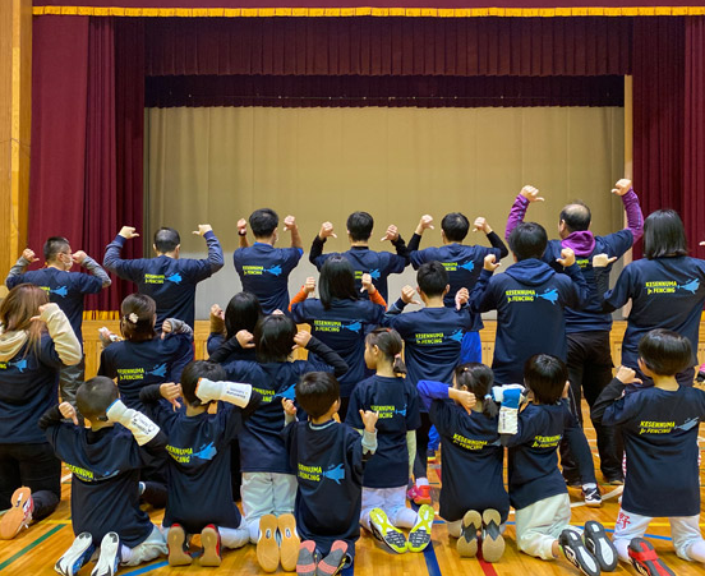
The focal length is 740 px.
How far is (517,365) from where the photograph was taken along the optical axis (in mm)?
4278

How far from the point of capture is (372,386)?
3975 millimetres

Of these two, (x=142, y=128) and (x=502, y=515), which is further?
(x=142, y=128)

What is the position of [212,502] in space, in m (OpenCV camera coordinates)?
(-0.68, 1.05, 3.65)

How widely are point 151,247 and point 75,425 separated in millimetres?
8417

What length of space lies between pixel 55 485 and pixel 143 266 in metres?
1.56

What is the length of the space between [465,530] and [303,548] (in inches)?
32.7

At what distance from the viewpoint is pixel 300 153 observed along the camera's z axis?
12.0 metres

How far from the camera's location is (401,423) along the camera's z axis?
13.1 ft

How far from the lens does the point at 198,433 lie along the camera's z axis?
362cm

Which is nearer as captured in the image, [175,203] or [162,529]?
[162,529]

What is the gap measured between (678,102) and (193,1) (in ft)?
22.1

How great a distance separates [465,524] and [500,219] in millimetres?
8717

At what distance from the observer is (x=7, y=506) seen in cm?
447

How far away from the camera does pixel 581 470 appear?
456 centimetres

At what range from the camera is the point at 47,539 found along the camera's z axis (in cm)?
401

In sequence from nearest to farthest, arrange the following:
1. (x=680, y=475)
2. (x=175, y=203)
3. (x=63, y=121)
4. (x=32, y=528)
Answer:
(x=680, y=475) < (x=32, y=528) < (x=63, y=121) < (x=175, y=203)

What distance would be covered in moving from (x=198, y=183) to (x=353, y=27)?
3.64 meters

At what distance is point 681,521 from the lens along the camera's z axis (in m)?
3.58

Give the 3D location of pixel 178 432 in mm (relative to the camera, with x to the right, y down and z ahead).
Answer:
(-850, 704, 3631)

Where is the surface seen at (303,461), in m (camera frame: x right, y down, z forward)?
(-0.24, 0.85, 3.66)

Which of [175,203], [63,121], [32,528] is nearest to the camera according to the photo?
[32,528]
